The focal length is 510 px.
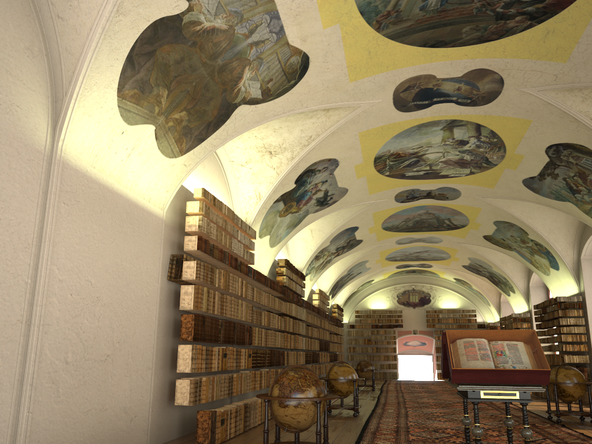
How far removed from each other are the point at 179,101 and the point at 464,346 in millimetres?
5837

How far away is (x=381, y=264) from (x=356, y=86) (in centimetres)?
2217

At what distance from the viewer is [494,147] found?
14459mm

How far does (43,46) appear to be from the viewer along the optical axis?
649 cm

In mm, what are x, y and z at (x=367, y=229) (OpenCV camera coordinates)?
(3192, -109, 22919)

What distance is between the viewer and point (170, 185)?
9.50 metres

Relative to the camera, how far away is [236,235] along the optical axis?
12.2 meters

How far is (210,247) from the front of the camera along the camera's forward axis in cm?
1041

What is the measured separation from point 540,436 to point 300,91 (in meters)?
8.51

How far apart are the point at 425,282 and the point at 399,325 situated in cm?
383

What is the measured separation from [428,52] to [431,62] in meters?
0.39

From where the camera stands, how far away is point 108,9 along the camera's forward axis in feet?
20.6

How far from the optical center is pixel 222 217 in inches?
438

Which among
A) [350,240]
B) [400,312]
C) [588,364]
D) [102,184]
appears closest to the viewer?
[102,184]

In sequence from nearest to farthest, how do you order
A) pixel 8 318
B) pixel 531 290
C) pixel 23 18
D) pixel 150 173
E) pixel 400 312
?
1. pixel 8 318
2. pixel 23 18
3. pixel 150 173
4. pixel 531 290
5. pixel 400 312

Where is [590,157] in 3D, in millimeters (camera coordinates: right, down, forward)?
(7449, -1889, 12963)

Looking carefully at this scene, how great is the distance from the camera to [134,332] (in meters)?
8.33

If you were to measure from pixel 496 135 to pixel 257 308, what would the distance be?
8.46 meters

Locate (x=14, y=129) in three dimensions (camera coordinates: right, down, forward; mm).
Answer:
(-3268, -1197, 5956)

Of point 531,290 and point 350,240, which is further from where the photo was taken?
point 531,290

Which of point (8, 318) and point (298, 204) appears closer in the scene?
point (8, 318)

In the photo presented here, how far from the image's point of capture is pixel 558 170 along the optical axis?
1443cm

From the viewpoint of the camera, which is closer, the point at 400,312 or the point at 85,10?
the point at 85,10
